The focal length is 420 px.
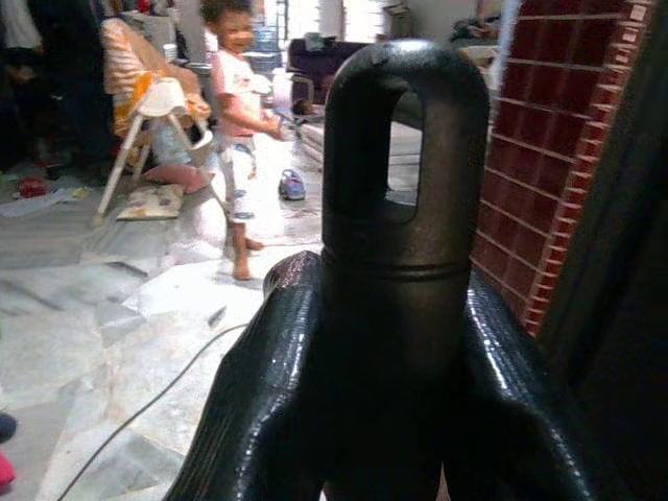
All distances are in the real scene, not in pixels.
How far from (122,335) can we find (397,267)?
1.45 metres

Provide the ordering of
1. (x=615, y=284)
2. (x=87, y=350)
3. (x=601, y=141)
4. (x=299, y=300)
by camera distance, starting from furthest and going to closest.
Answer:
(x=87, y=350) > (x=615, y=284) > (x=601, y=141) > (x=299, y=300)

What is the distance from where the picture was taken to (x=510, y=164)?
60.1cm

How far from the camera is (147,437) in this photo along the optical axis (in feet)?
3.29

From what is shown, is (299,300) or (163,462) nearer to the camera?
(299,300)

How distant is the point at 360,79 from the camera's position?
60 mm

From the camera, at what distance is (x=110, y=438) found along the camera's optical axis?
1.00 metres

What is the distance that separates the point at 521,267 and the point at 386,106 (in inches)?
23.82

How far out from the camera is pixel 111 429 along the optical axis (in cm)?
101.7

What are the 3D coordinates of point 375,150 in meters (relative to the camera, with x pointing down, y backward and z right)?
(-0.014, -0.063, 0.006)

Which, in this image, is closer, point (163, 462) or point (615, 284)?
point (615, 284)

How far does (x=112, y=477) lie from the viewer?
0.92 metres

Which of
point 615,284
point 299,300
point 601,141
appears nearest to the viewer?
point 299,300

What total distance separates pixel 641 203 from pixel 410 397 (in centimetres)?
59.6

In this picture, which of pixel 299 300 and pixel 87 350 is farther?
pixel 87 350

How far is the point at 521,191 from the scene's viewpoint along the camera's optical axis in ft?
1.93

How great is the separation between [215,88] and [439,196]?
1.53 meters

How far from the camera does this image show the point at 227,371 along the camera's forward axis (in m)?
0.06

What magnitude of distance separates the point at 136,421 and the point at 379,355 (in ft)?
3.85

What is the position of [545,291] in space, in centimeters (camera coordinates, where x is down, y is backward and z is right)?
(6.3, -58.1, 29.0)

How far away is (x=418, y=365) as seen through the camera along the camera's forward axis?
61mm

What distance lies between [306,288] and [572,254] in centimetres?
57.6

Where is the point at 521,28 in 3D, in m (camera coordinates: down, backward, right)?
(-0.285, -0.555, 0.246)
